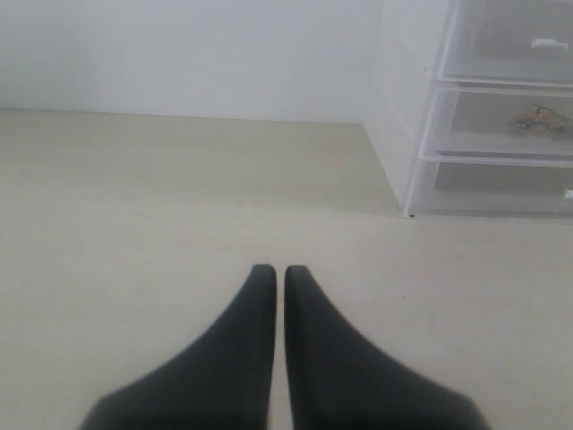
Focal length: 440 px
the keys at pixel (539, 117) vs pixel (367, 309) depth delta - 0.076m
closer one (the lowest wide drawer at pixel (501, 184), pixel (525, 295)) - pixel (525, 295)
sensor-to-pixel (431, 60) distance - 0.406m
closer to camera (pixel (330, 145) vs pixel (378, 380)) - pixel (378, 380)
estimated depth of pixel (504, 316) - 0.356m
